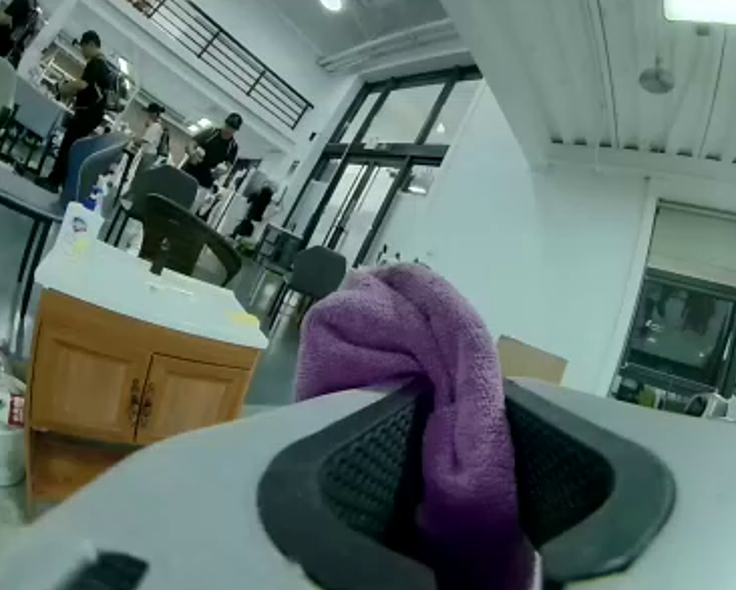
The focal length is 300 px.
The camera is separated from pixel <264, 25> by 15.1 feet.
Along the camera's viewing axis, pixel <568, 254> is 7.1 feet out.
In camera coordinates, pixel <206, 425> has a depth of 2.9 feet.
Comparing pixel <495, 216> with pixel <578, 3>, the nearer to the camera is pixel <578, 3>.
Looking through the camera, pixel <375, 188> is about 15.0 feet away.
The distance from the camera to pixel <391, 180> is 14.4 feet.
